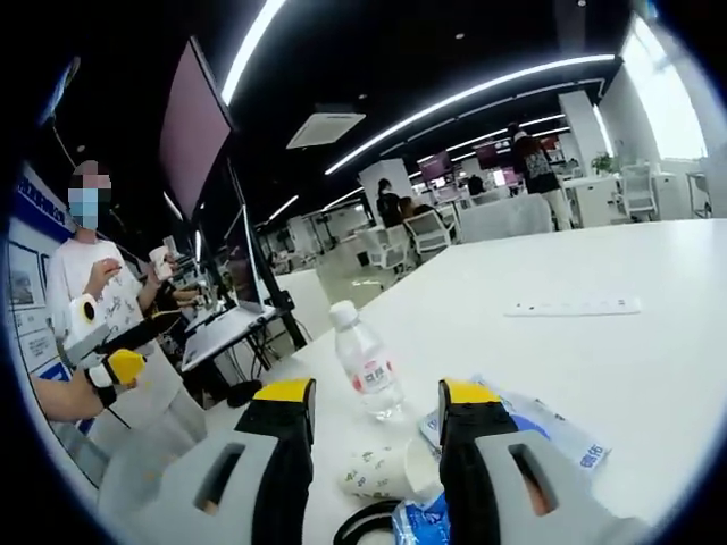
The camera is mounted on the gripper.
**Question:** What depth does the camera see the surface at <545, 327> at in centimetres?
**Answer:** Approx. 33.1 centimeters.

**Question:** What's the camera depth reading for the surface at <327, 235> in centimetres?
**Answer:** Approx. 522.1 centimeters.

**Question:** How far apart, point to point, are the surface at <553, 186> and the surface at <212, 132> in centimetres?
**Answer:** Approx. 282.6 centimeters.

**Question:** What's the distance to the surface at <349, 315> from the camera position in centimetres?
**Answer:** Approx. 26.7 centimeters.

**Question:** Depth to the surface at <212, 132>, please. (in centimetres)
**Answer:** Approx. 33.8 centimeters.

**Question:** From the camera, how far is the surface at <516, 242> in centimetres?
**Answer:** Approx. 82.0 centimeters.

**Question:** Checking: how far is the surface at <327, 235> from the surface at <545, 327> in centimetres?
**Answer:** Approx. 517.1 centimeters.

